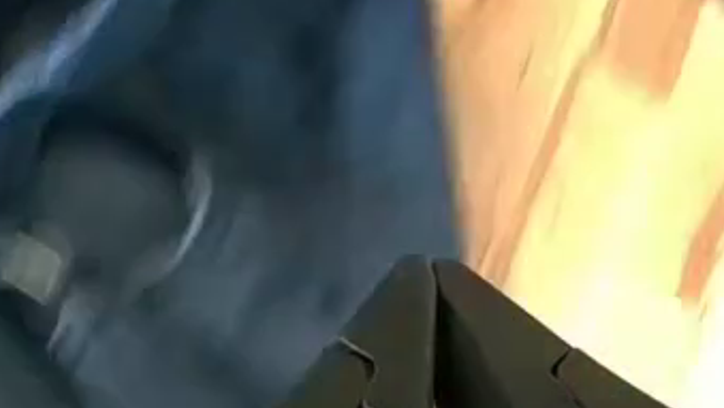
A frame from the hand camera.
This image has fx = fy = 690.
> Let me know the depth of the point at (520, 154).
23.0cm
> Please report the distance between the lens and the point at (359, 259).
21.4cm
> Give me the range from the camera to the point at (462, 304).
8.7cm
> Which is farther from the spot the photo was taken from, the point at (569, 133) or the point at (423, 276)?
the point at (569, 133)
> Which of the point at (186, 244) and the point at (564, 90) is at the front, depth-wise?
the point at (186, 244)
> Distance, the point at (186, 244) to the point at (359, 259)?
5.2cm
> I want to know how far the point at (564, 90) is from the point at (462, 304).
16.8cm
